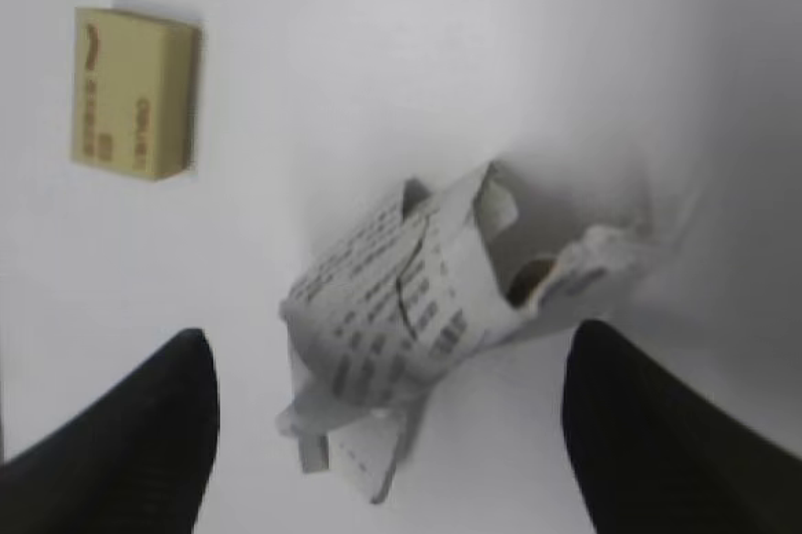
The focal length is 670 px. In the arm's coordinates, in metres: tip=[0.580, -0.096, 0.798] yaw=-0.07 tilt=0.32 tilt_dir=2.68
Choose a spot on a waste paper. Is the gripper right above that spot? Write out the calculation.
Waste paper: pixel (431, 300)
Spot straight below the gripper: (392, 376)
Offset right in the picture ≈ 0.010 m
Offset up in the picture ≈ 0.020 m
Picture right, in the arm's axes = (cos(yaw), sin(yaw)) = (cos(-0.07), sin(-0.07)) = (0.998, -0.070)
Picture up, in the arm's axes = (-sin(yaw), cos(yaw)) = (0.070, 0.998)
Move = offset right · picture right + offset up · picture up = 0.010 · (0.998, -0.070) + 0.020 · (0.070, 0.998) = (0.011, 0.019) m
Goal = tip + move = (0.580, -0.096) + (0.011, 0.019) = (0.591, -0.077) m
Distance to move = √(0.011² + 0.019²) = 0.022 m
Lined up (within 0.02 m)? 0.022 ≥ 0.02, so no
